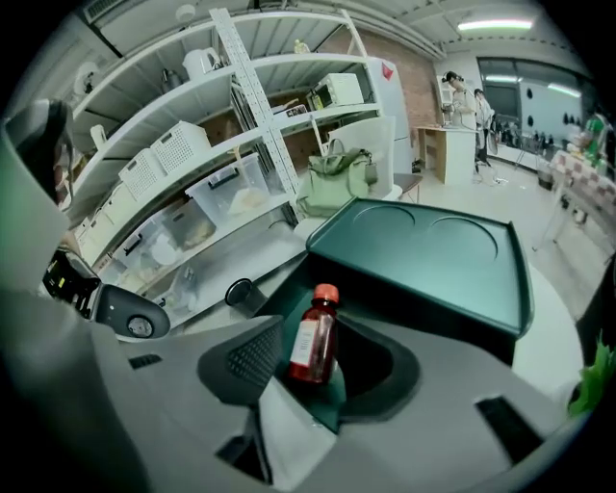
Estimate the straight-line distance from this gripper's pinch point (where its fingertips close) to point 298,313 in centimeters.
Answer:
9.4

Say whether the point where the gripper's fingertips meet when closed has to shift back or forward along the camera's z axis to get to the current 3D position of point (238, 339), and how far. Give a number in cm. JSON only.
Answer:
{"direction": "back", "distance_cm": 4.3}

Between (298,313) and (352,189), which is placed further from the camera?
(352,189)

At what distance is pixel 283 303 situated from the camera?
0.177 meters

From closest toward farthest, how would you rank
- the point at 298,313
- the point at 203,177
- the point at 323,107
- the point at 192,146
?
the point at 298,313
the point at 192,146
the point at 323,107
the point at 203,177

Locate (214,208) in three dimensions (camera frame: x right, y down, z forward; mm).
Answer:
(-525, -186, 719)

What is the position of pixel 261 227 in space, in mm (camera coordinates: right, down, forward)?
(-516, -154, 1559)

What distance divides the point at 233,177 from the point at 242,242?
101.0 centimetres

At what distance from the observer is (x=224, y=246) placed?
146.6 cm

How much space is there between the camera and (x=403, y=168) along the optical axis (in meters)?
1.318

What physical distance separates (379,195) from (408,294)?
26.06 inches

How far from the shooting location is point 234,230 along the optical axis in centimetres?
84.1

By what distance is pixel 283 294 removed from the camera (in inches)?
6.87

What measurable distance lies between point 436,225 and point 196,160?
94.7cm

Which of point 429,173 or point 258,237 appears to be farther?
point 429,173

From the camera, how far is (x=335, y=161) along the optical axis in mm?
751

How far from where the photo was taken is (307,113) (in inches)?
27.89

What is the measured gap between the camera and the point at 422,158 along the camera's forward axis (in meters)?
1.941

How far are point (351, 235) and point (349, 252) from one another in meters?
0.030

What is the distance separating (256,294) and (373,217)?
0.878m

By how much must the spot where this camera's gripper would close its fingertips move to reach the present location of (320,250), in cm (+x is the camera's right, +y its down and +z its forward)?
(2.4, -4.1, 7.4)

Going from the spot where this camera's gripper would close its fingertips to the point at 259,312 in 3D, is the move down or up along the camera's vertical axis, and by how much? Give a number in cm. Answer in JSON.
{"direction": "down", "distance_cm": 2.9}

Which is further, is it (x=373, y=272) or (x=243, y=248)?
(x=243, y=248)

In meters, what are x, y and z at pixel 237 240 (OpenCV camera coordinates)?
(-0.781, -0.015, 1.508)

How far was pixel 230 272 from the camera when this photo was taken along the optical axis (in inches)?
46.58

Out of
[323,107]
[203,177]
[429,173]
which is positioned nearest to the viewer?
[323,107]

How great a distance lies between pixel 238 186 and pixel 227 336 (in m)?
0.809
